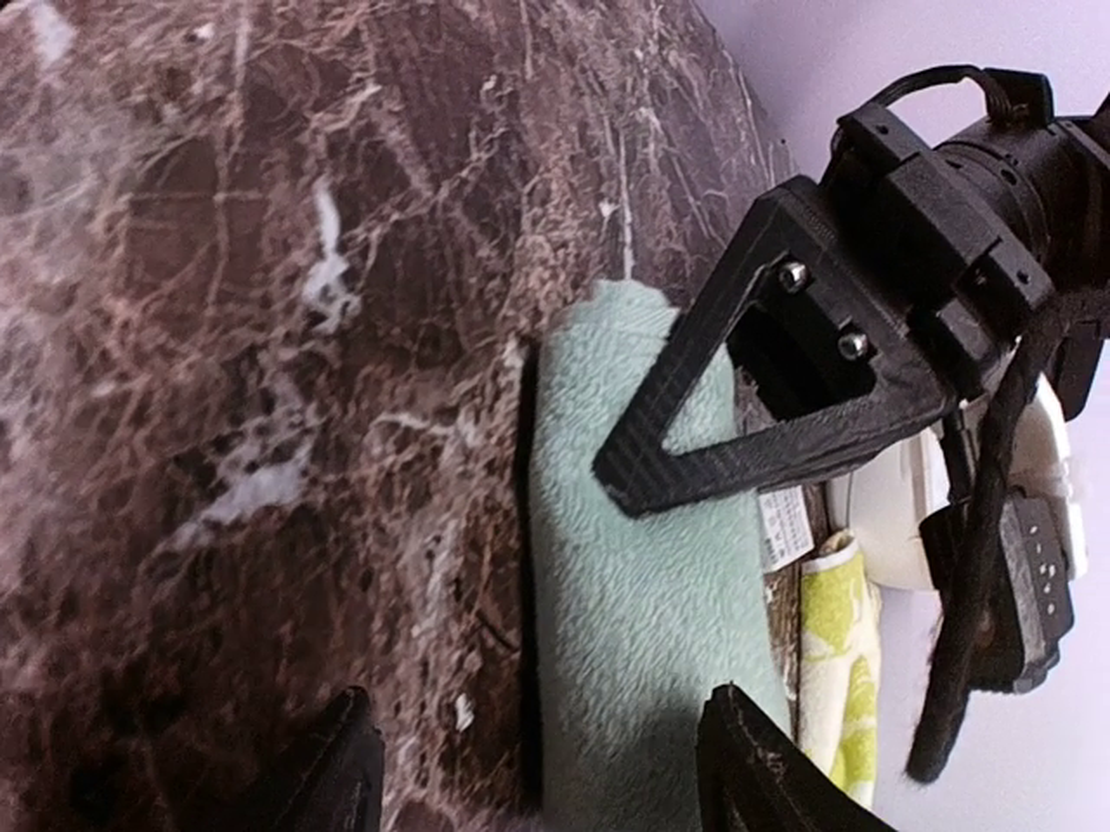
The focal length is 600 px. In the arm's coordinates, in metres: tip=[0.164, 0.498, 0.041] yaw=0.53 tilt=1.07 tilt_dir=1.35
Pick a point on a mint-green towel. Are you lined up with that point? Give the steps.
Mint-green towel: pixel (649, 605)
Where the gripper would land if lowered vertically: (428, 694)
Gap right in the image ≈ 0.027 m
Gap up in the image ≈ 0.019 m
Image right, in the arm's axes = (cos(yaw), sin(yaw)) = (cos(0.53), sin(0.53)) = (0.863, 0.506)
Image up, in the arm's axes = (-sin(yaw), cos(yaw)) = (-0.506, 0.863)
Move = gap right * image right + gap up * image up = 0.027 * (0.863, 0.506) + 0.019 * (-0.506, 0.863) = (0.014, 0.030) m
New position = tip + move = (0.164, 0.498) + (0.014, 0.030) = (0.178, 0.528) m
Distance to move = sqrt(0.014^2 + 0.030^2) = 0.033 m
Lined up (within 0.02 m)? 0.033 >= 0.02, so no
